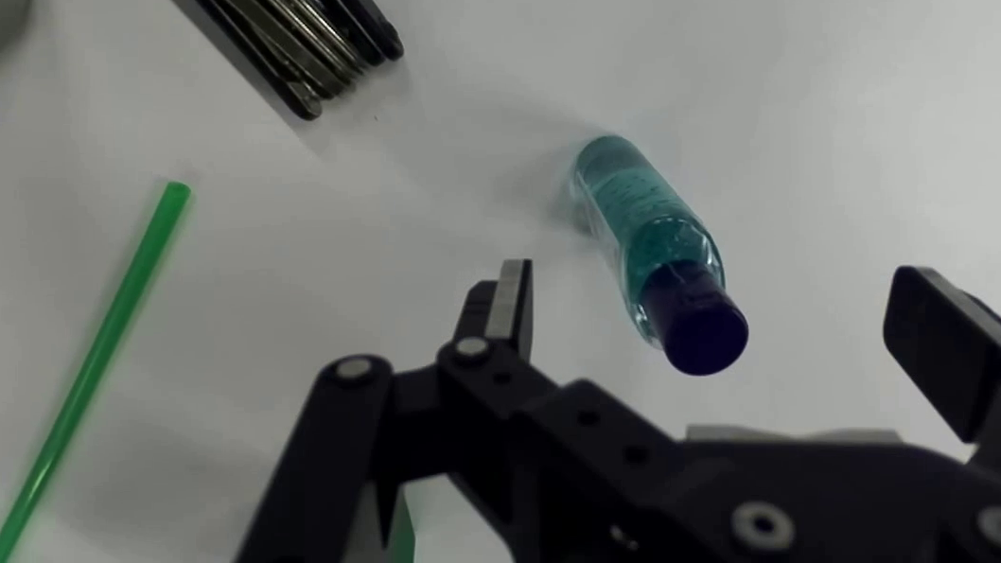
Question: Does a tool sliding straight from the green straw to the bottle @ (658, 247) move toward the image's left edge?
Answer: no

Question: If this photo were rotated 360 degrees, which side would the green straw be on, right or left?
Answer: left

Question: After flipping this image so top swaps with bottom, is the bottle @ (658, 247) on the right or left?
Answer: right

